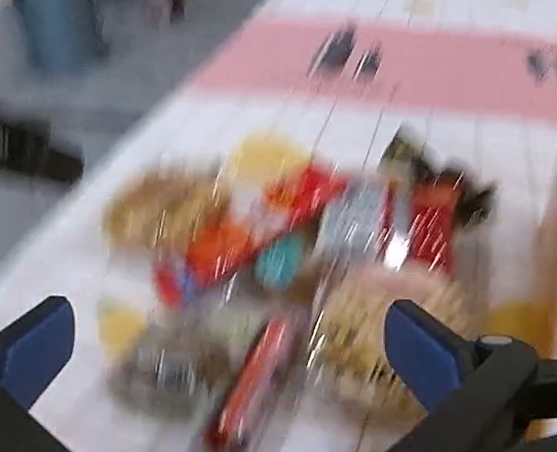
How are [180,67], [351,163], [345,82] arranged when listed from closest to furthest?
[351,163], [345,82], [180,67]

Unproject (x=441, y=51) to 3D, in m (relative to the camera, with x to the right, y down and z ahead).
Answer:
(0.213, -0.220, 0.699)

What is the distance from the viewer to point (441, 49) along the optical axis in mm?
698

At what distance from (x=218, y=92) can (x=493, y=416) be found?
58.4 cm

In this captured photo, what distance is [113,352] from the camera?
327 mm

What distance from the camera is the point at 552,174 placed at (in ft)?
1.494

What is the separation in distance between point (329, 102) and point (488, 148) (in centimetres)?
17.3

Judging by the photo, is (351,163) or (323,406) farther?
(351,163)

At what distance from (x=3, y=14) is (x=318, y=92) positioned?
1.549m

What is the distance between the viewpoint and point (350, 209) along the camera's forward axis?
34.4 cm

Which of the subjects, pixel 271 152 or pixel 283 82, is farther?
pixel 283 82

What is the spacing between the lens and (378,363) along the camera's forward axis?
0.273m

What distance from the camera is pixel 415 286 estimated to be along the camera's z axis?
28.5 centimetres

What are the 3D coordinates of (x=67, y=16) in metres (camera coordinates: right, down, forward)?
(-0.703, -0.695, 1.756)

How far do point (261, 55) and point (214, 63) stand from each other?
6.2 cm

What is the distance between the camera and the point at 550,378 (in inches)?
3.40

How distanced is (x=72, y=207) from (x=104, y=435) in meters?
0.231

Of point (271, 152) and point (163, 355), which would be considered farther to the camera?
point (271, 152)

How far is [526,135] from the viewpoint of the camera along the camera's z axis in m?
0.510

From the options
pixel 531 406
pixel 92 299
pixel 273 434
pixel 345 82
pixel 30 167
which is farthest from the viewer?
pixel 345 82

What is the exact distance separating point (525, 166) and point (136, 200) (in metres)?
0.322

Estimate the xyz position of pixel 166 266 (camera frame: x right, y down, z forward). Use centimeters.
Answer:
(-7.2, 2.6, 37.1)

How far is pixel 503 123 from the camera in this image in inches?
20.92
